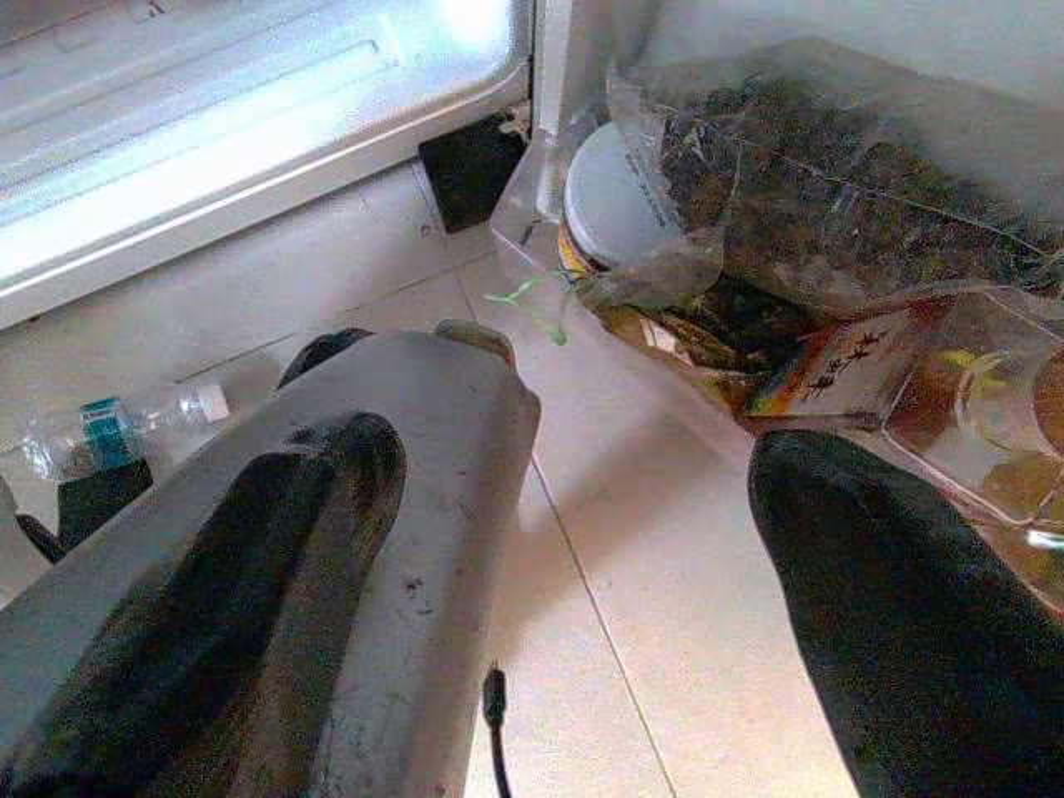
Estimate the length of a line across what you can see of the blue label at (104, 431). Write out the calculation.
Actual size ~ 5.3 cm
Edge pixels: (96, 403), (115, 466)
Size in the image = sqrt((115 - 96)**2 + (466 - 403)**2) = 66 px
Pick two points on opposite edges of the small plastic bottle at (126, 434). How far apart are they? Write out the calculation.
Actual size ~ 5.4 cm
Edge pixels: (116, 398), (134, 461)
Size in the image = sqrt((134 - 116)**2 + (461 - 398)**2) = 66 px
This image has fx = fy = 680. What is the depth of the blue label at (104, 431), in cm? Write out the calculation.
Depth = focal length * actual size / size in the image = 680 * 5.3 / 66 = 54.6 cm
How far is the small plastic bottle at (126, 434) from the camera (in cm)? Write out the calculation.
Depth = focal length * actual size / size in the image = 680 * 5.4 / 66 = 55.6 cm
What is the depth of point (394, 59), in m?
0.492
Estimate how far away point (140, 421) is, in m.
0.553
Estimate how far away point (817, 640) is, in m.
0.085
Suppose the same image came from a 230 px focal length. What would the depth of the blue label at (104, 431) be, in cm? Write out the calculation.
Depth = focal length * actual size / size in the image = 230 * 5.3 / 66 = 18.5 cm
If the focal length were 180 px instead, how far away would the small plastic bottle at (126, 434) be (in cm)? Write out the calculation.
Depth = focal length * actual size / size in the image = 180 * 5.4 / 66 = 14.7 cm
